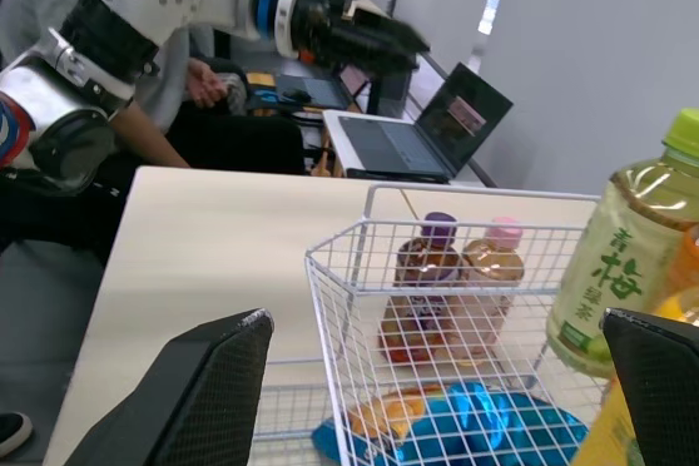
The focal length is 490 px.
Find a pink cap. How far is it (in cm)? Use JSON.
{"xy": [505, 236], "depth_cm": 46.2}
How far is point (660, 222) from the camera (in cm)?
23.3
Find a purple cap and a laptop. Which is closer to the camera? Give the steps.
Purple cap: pixel (441, 236), depth ≈ 42.3 cm
Laptop: pixel (430, 150), depth ≈ 128.6 cm
Compare the depths: 42.3 < 128.6
Closer: purple cap
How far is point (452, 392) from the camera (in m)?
0.32
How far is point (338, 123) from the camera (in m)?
1.32
